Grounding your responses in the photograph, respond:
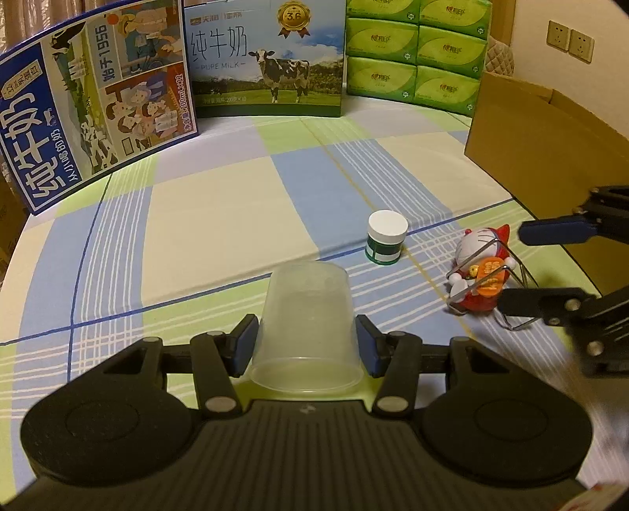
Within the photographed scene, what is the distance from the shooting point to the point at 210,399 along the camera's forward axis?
0.062m

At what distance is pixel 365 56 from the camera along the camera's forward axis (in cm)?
45.0

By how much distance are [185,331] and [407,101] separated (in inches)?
21.12

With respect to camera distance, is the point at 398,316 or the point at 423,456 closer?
the point at 423,456

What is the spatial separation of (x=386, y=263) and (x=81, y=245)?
295 millimetres

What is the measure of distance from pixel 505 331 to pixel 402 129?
0.334 meters

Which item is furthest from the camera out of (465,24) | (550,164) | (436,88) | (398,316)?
(436,88)

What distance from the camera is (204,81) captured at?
15.41 inches

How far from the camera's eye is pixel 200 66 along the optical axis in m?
0.372

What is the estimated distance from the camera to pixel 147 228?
0.254m

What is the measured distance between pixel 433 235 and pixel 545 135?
0.181 meters

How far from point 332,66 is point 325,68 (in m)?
0.011

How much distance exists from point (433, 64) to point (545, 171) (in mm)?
316

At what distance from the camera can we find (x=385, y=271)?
222 mm

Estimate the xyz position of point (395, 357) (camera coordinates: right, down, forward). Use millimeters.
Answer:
(29, 35, 89)

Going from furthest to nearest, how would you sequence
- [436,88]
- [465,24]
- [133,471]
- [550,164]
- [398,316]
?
[436,88]
[465,24]
[550,164]
[398,316]
[133,471]

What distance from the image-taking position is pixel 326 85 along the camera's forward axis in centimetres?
39.1

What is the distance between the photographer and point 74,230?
252mm

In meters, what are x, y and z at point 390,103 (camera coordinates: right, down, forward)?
(0.157, -0.274, 0.488)

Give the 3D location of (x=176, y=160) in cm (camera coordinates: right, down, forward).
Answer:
(-16.8, -11.4, 34.0)

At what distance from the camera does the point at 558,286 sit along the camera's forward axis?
0.663 feet

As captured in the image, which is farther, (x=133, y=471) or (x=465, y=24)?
(x=465, y=24)

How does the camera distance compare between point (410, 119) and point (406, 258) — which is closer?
point (406, 258)
